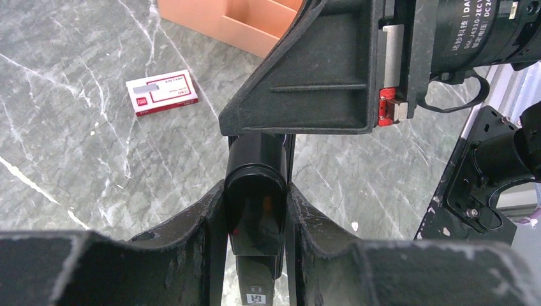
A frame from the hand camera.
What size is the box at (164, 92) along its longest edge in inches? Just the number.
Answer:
2.6
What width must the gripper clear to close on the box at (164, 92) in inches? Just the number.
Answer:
1.6
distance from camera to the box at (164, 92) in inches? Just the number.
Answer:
11.9
